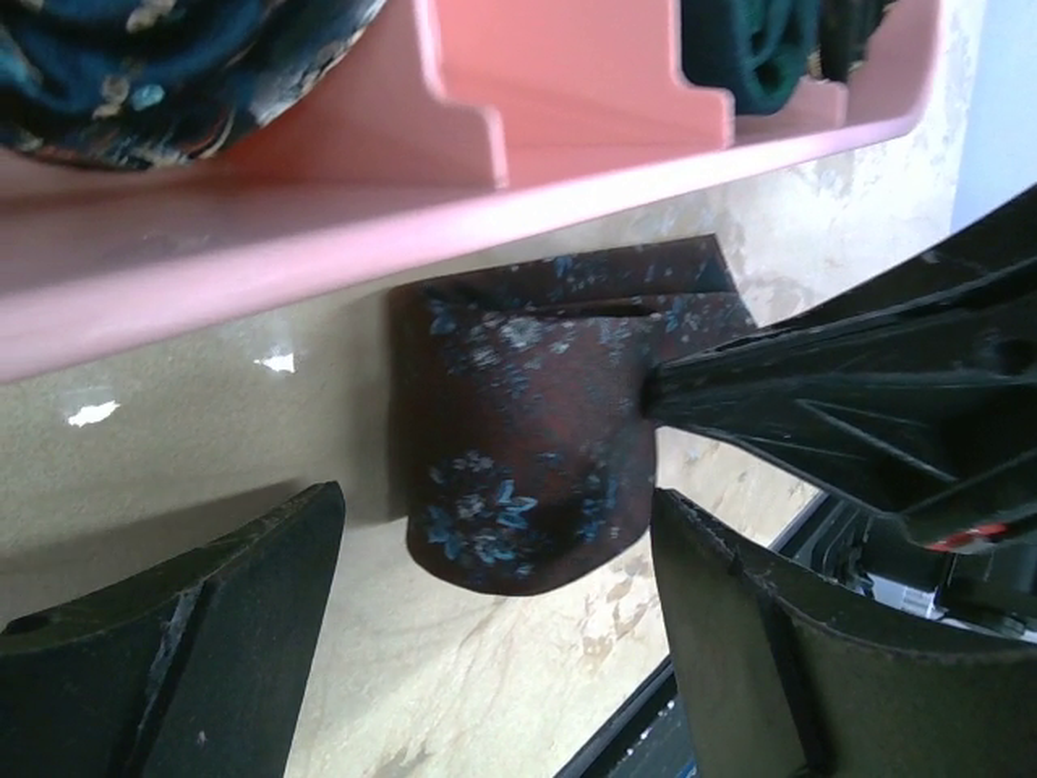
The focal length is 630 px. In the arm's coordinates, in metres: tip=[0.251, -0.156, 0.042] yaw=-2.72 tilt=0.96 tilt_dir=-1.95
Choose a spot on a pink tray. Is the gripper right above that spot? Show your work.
Pink tray: at (477, 125)
Going straight down, the gripper lands at: (494, 498)
Gap right in the picture ≈ -0.040 m
Gap up in the picture ≈ 0.072 m
Picture right, in the arm's axes = (cos(yaw), sin(yaw)) = (cos(-2.72), sin(-2.72)) = (-0.912, -0.409)
Picture up, in the arm's axes = (-sin(yaw), cos(yaw)) = (0.409, -0.912)
Move = gap right × picture right + gap up × picture up = -0.040 × (-0.912, -0.409) + 0.072 × (0.409, -0.912) = (0.066, -0.049) m
New position = tip + move = (0.251, -0.156) + (0.066, -0.049) = (0.317, -0.205) m
Distance to move = √(0.066² + (-0.049)²) = 0.082 m
Lined up (within 0.02 m)? 0.082 ≥ 0.02, so no
